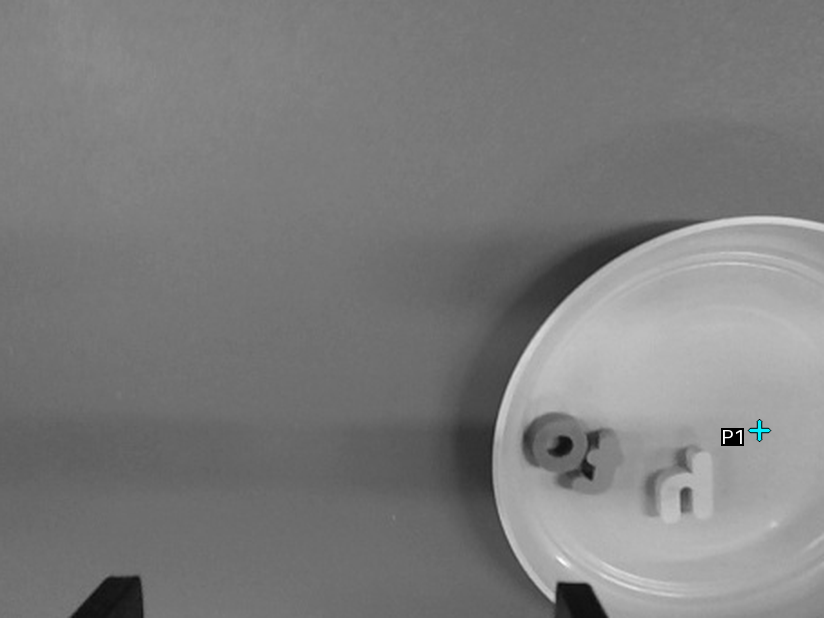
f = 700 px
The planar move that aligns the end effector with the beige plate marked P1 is 0.171 m right and 0.003 m up.
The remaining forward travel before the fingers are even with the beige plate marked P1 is 0.145 m.
